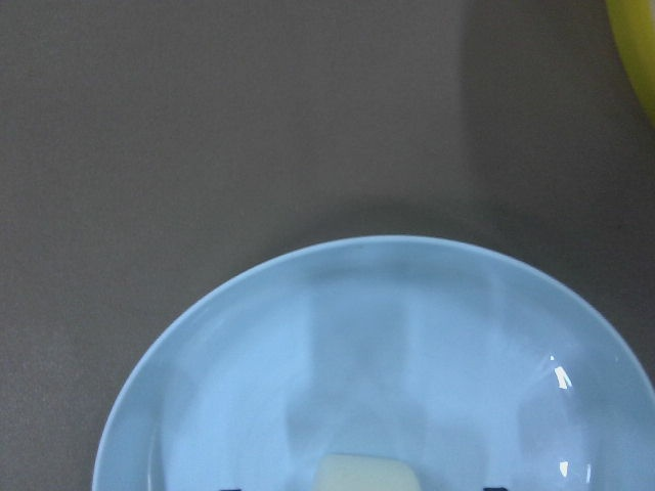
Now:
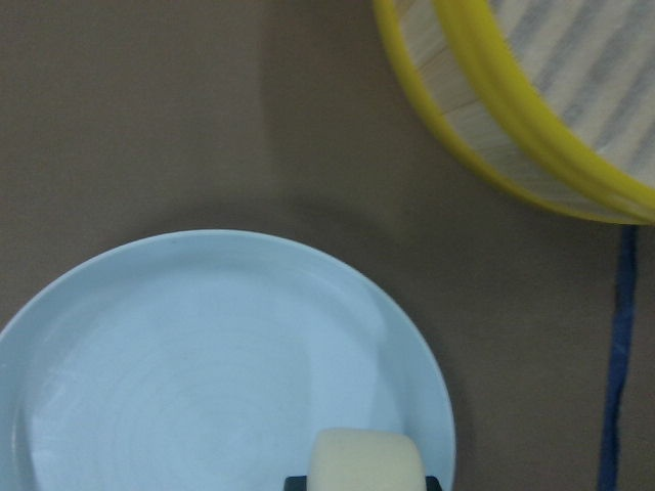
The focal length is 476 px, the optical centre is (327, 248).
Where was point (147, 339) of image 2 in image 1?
[299, 355]
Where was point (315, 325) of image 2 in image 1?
[494, 354]
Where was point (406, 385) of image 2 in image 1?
[600, 432]
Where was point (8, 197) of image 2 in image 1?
[155, 182]
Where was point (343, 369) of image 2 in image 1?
[521, 407]
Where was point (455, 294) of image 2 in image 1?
out of view
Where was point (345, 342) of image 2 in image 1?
[528, 375]
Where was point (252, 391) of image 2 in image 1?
[411, 423]
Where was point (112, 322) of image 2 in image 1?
[262, 334]
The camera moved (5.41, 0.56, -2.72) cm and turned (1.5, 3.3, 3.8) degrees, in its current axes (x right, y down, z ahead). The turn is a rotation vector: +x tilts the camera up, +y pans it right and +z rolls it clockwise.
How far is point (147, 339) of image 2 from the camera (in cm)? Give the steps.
Match in image 1: (299, 355)
Lens distortion: small
Without the rotation = (299, 355) rotated by (-1.5, -3.3, -3.8) degrees = (279, 371)
Parallax in x = 279 - 147 = 132 px
Pixels from centre = 279 - 327 = -48 px
Depth = (focal length * move right - pixels from centre * move ahead) / parallax = (476 * 5.41 - (-48) * (-2.72)) / 132 = (2575.16 - 130.56) / 132 = 2444.6 / 132 = 18.5 cm
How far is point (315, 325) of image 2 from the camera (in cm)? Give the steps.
Match in image 1: (494, 354)
Lens distortion: small
Without the rotation = (494, 354) rotated by (-1.5, -3.3, -3.8) degrees = (472, 355)
Parallax in x = 472 - 315 = 157 px
Pixels from centre = 472 - 327 = 145 px
Depth = (focal length * move right - pixels from centre * move ahead) / parallax = (476 * 5.41 - 145 * (-2.72)) / 157 = (2575.16 - (-394.4)) / 157 = 2969.56 / 157 = 18.9 cm
